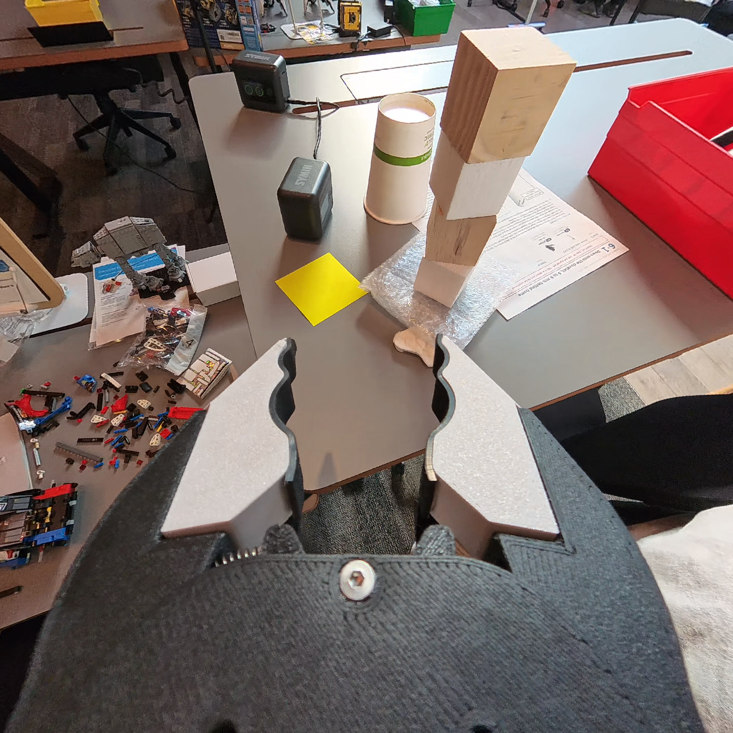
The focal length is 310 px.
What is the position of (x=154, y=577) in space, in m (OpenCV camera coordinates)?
(-0.037, 0.037, 0.054)

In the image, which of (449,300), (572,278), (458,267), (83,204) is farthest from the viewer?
(83,204)

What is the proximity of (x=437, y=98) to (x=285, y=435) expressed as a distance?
0.71m

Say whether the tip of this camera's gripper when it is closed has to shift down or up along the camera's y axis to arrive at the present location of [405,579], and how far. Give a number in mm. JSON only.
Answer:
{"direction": "down", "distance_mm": 49}

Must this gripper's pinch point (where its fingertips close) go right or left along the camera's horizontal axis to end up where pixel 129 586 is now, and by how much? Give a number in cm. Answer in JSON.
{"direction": "left", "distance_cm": 4.0}

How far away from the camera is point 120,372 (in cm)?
69.2

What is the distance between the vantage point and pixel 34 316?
71.4 cm

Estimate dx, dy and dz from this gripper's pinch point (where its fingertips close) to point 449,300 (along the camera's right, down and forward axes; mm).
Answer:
(90, -56, 177)

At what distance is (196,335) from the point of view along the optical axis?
72.0cm

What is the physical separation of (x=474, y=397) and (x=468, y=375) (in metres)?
0.01

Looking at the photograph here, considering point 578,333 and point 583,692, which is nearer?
point 583,692

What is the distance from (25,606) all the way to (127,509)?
76.3 centimetres

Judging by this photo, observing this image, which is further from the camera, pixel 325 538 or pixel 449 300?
pixel 325 538

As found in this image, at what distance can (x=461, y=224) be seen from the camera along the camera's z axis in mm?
265

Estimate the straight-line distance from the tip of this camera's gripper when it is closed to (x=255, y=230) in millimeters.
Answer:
319

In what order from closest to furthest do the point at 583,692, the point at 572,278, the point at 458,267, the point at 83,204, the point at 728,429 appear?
the point at 583,692
the point at 458,267
the point at 572,278
the point at 728,429
the point at 83,204

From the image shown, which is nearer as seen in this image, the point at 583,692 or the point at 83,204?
the point at 583,692

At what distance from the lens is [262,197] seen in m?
0.42

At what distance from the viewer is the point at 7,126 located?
225.0 centimetres

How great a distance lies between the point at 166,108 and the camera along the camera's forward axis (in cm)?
243.5

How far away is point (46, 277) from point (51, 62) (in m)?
1.29

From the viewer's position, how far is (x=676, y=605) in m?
0.25

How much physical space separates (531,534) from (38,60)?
206.7 centimetres

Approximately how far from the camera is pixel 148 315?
0.71 metres

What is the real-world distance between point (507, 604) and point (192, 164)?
278.6 centimetres

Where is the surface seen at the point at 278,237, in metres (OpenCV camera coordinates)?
(-0.111, -0.162, 0.386)

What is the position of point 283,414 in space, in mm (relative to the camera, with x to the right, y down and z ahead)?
(-28, 16, 105)
